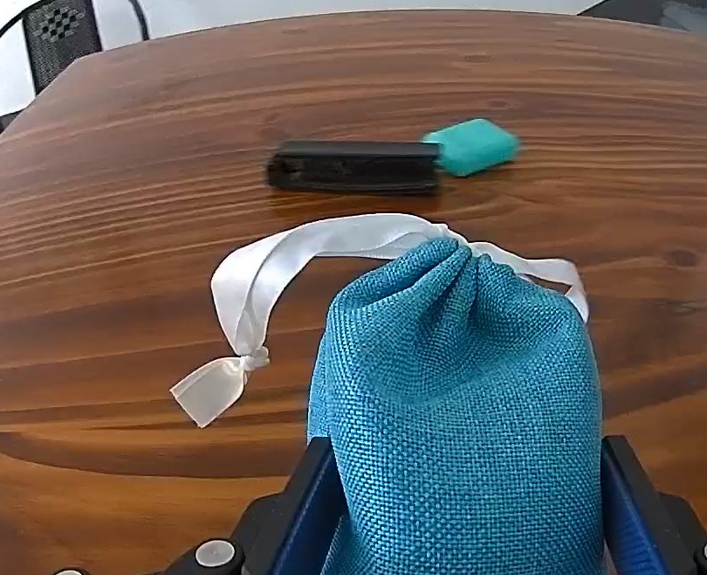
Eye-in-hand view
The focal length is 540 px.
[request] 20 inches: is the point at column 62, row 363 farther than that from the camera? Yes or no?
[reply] No.
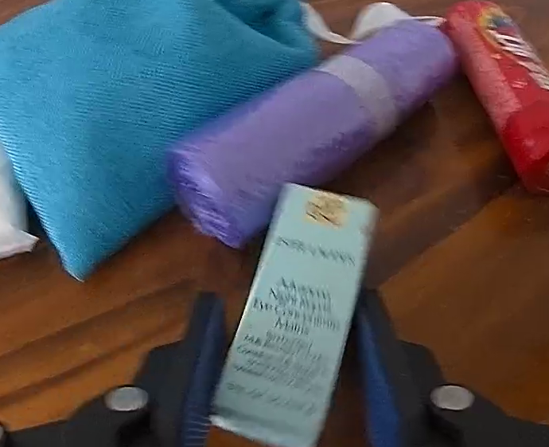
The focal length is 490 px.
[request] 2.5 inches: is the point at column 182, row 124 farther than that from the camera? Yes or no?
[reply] Yes.
